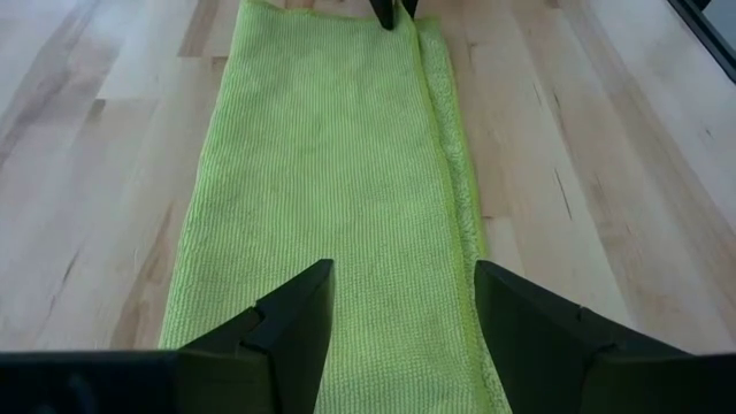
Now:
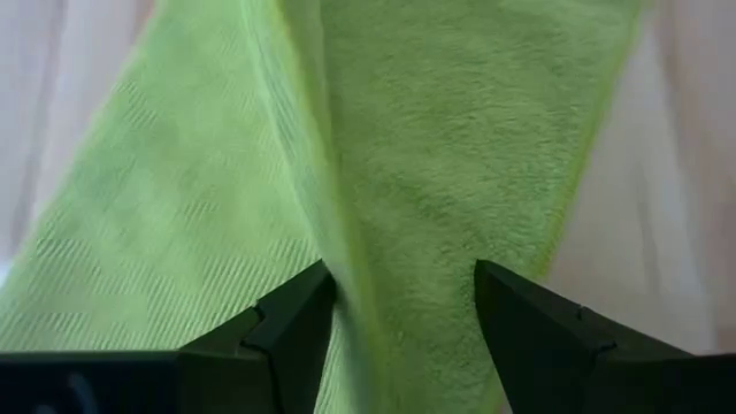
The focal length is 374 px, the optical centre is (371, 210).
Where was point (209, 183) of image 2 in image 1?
[338, 167]
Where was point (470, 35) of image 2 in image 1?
[463, 115]
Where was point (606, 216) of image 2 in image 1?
[533, 187]
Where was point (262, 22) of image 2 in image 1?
[363, 100]
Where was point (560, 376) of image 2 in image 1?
on the gripper
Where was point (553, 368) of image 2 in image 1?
on the gripper
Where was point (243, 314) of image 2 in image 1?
on the gripper
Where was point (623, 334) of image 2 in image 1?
on the gripper
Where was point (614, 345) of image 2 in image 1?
on the gripper
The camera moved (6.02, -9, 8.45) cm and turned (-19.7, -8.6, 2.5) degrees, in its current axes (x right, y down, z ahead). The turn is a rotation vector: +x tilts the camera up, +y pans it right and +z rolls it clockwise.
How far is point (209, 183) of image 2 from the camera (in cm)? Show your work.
Same point in image 1: (338, 167)
Lens distortion: small
Corrected for the turn = (338, 167) rotated by (19.7, 8.6, -2.5) degrees = (389, 26)
Shift in x = 389 - 209 = 180 px
Pixels from centre = 389 - 371 = 18 px
Depth = (focal length * move right - pixels from centre * move ahead) / shift = (374 * 6.02 - 18 * 8.45) / 180 = (2251.48 - 152.1) / 180 = 2099.38 / 180 = 11.7 cm
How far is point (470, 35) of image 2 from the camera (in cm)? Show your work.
Same point in image 1: (463, 115)
Lens distortion: small
Corrected for the turn = (463, 115) rotated by (19.7, 8.6, -2.5) degrees = (540, -59)
Shift in y = -59 - 35 = -94 px
Pixels from centre = -59 - 210 = -269 px
Depth = (focal length * move down - pixels from centre * move ahead) / shift = (374 * (-9) - (-269) * 8.45) / (-94) = (-3366 - (-2273.05)) / (-94) = -1092.95 / (-94) = 11.6 cm
